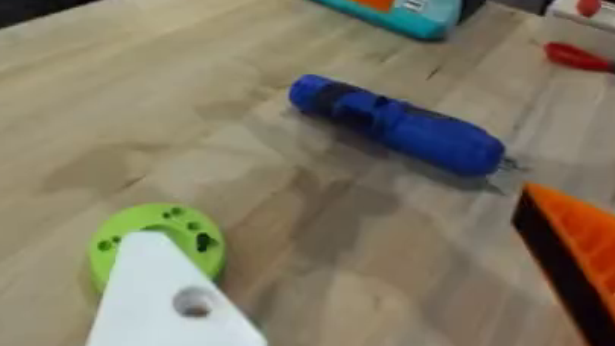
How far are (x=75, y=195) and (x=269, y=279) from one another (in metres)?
0.167

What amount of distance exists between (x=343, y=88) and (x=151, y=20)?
0.307 m

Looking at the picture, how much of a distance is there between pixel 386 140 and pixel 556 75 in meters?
0.336

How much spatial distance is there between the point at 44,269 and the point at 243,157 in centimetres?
19.3

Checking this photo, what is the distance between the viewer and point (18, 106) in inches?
19.51

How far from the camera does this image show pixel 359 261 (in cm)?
40.4

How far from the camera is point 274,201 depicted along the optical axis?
443 millimetres

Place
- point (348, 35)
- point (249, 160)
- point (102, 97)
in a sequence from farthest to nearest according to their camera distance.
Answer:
1. point (348, 35)
2. point (102, 97)
3. point (249, 160)

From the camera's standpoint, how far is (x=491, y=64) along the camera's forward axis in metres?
0.728

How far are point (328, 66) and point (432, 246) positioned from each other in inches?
11.95

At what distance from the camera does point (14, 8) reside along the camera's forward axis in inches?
92.04

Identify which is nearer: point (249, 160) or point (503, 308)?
point (503, 308)

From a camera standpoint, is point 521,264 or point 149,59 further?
point 149,59

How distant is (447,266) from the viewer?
1.362 ft

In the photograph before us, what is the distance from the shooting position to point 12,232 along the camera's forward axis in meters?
0.371

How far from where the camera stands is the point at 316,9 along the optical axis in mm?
805

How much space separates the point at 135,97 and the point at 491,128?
36.7 centimetres

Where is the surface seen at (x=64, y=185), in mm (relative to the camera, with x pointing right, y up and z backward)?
(-190, -10, -419)

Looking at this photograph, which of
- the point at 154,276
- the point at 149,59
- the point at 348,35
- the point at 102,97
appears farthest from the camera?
the point at 348,35

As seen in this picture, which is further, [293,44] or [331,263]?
[293,44]

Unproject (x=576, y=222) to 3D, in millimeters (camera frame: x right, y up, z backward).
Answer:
(68, -13, -147)

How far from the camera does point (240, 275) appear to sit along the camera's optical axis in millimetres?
375

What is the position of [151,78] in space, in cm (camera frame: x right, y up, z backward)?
(-16.7, 10.1, -57.7)
